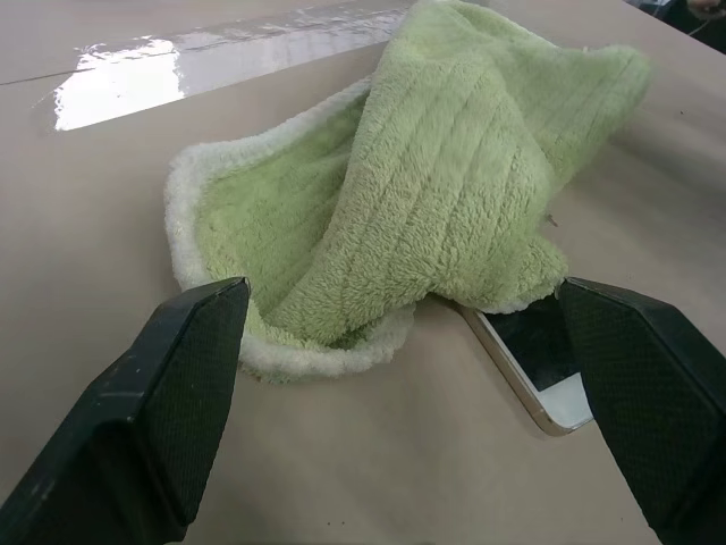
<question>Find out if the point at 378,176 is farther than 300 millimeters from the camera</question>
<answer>no</answer>
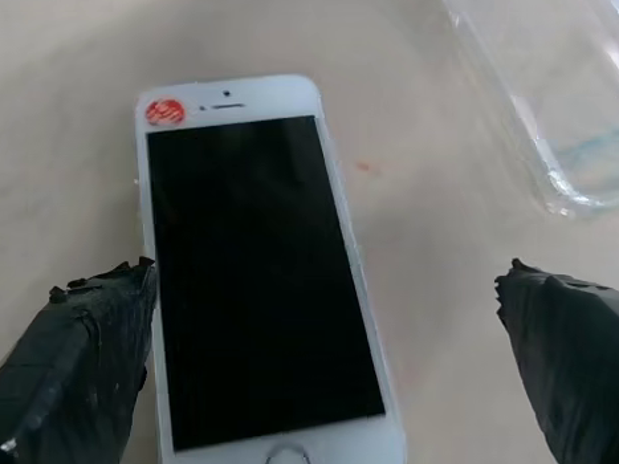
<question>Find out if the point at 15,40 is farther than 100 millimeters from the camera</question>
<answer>yes</answer>
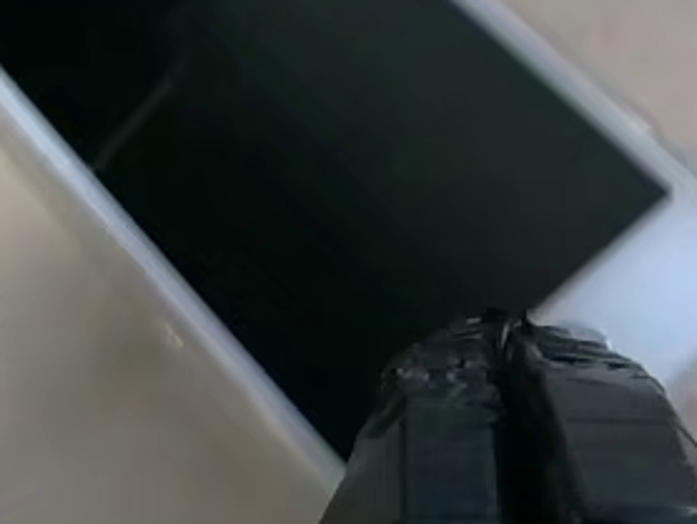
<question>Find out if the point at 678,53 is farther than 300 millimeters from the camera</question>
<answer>no</answer>
